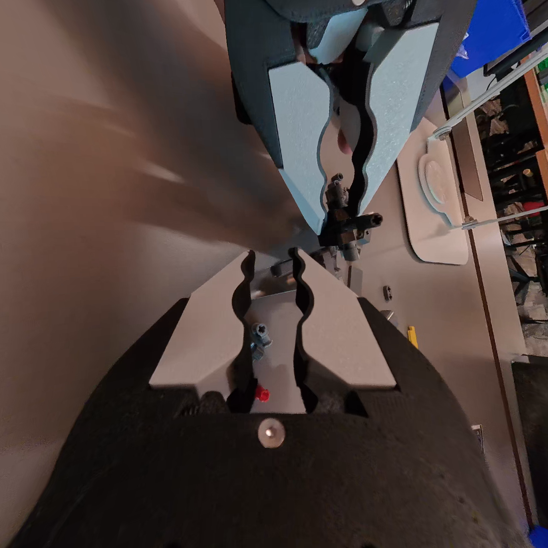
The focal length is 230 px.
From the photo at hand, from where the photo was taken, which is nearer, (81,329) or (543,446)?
(81,329)

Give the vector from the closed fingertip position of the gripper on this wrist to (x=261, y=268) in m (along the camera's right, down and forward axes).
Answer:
(-0.009, 0.011, 0.008)

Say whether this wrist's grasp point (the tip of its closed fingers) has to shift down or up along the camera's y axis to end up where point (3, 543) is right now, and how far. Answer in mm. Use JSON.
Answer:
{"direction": "down", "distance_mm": 112}

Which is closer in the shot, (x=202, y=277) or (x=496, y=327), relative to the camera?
(x=202, y=277)

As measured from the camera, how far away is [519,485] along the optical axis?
0.324 metres

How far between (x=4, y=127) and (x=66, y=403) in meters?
0.124

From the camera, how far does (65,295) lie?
10.3cm

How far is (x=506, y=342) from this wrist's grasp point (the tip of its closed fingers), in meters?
0.482

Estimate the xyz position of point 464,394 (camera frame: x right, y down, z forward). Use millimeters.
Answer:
(235, 149, 284)

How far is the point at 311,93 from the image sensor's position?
0.098 m

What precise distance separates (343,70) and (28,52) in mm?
157

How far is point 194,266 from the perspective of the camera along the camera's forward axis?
136 mm

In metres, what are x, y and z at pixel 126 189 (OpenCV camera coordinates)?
(-0.079, -0.045, 0.123)

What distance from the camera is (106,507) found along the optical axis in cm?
4.0

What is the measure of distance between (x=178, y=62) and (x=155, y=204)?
0.103 meters

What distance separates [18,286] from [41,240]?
0.070 ft

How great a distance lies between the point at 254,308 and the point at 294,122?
106mm

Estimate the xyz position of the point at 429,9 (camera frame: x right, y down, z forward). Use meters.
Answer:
(0.057, -0.098, 0.085)

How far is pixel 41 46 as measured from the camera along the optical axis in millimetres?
113

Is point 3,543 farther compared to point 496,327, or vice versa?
point 496,327

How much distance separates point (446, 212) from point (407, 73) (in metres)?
0.296

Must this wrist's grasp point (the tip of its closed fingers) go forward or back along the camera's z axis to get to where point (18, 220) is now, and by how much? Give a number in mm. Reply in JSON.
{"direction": "back", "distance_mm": 53}

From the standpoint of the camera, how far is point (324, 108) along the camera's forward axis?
103 millimetres

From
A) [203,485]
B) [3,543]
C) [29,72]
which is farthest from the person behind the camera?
[29,72]

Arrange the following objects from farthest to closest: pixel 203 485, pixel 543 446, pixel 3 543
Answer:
1. pixel 543 446
2. pixel 3 543
3. pixel 203 485

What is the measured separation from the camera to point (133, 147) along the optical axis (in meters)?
0.129

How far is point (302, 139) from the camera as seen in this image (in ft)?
0.366
